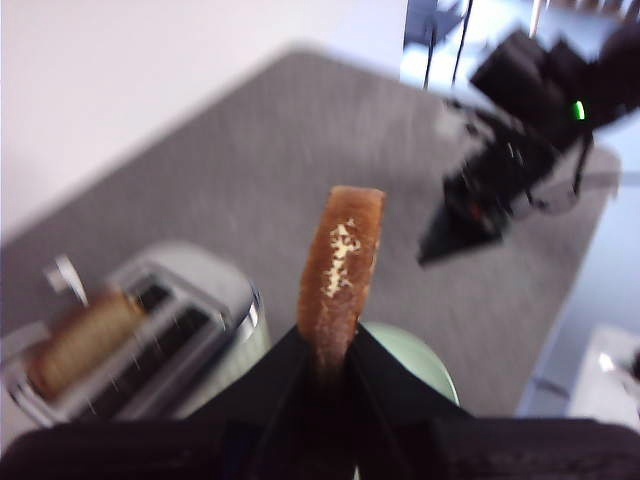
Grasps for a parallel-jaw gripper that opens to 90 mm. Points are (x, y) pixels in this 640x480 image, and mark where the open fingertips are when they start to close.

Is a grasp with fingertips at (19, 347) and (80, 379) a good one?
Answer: Yes

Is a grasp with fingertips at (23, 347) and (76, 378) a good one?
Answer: Yes

